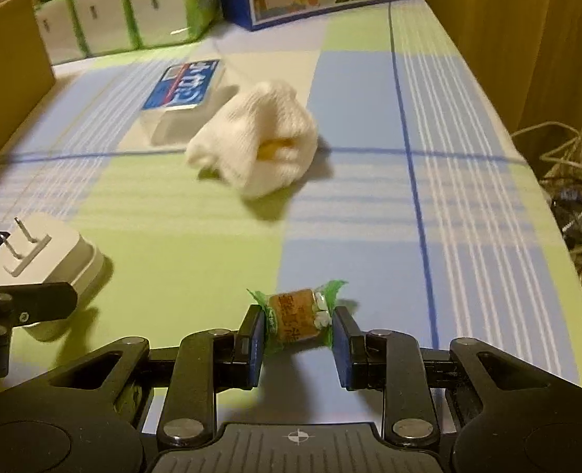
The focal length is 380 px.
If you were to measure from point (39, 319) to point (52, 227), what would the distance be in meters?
0.059

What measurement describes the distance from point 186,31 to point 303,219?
1.071ft

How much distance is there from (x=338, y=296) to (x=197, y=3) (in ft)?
1.272

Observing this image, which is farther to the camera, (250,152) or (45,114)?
(45,114)

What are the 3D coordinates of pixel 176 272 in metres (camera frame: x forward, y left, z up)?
(0.201, 0.061, -0.019)

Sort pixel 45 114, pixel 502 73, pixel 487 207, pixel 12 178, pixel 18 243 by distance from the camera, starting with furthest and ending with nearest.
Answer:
pixel 502 73
pixel 45 114
pixel 12 178
pixel 487 207
pixel 18 243

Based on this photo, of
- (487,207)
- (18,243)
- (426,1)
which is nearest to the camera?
(18,243)

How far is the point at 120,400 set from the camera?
6.6 cm

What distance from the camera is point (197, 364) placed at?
0.081 meters

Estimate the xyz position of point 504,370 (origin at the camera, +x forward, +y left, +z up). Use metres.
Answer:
(0.075, -0.048, -0.031)

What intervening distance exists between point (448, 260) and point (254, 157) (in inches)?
4.49

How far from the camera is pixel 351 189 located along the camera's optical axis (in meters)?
0.232

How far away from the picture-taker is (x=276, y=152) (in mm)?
217

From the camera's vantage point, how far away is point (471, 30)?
56.7 cm

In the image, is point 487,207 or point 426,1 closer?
point 487,207

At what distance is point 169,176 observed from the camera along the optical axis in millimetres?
255

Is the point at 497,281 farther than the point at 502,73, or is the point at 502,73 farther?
the point at 502,73

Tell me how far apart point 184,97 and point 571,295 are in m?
0.279

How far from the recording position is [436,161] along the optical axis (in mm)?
244

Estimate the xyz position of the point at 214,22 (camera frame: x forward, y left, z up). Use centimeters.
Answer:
(45.8, 10.4, 28.4)

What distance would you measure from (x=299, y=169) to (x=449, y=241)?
96 millimetres

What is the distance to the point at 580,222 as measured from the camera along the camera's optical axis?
0.563m

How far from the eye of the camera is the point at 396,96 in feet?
0.986
